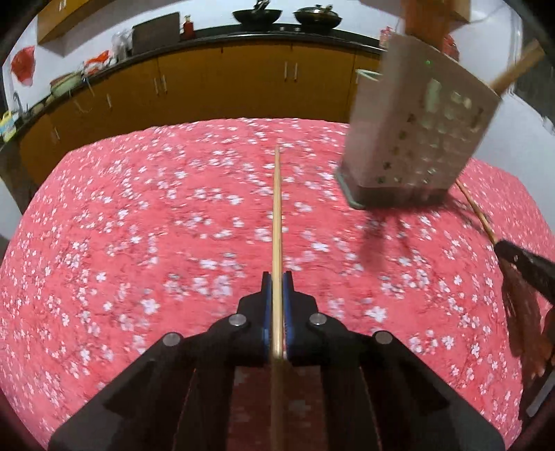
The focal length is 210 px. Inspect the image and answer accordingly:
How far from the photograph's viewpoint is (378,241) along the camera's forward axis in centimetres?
15.4

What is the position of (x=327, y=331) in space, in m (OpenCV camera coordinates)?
(0.020, 0.040, 0.073)

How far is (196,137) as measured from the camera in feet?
0.787

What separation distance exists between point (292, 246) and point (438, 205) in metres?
0.177

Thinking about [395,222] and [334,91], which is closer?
[395,222]

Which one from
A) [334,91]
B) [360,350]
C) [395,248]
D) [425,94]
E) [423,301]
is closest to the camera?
[360,350]

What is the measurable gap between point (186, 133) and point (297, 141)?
0.483ft

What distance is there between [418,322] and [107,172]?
1.148 feet

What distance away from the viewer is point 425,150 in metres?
0.129

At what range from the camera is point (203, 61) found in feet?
2.814

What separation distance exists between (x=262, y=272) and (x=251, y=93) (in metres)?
1.237

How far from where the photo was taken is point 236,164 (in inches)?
8.11

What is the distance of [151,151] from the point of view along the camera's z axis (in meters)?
0.224

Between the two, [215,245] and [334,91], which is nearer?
[215,245]

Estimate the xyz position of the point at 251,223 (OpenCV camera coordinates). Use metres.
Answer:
(-0.019, -0.002, 0.160)

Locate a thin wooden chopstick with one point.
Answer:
(276, 215)

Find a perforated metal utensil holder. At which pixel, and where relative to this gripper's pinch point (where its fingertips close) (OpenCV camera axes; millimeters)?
[412,128], offset (94, -102, -17)

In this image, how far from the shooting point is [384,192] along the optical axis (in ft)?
0.539

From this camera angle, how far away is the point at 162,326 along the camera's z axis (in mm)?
107
